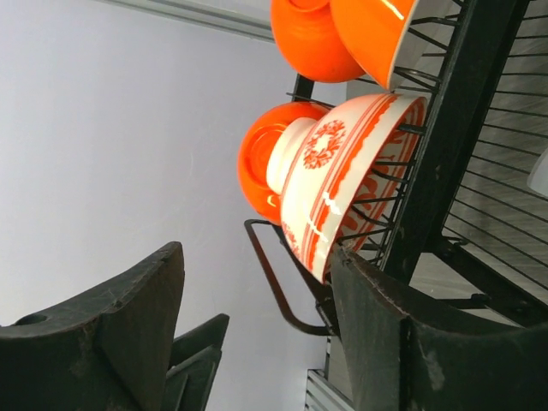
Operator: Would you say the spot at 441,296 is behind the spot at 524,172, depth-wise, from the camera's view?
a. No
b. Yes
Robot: b
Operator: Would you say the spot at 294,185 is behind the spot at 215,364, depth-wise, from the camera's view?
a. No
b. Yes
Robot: a
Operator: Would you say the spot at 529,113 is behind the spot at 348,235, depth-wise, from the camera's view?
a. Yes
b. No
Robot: a
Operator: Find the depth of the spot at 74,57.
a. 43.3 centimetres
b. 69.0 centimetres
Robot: b
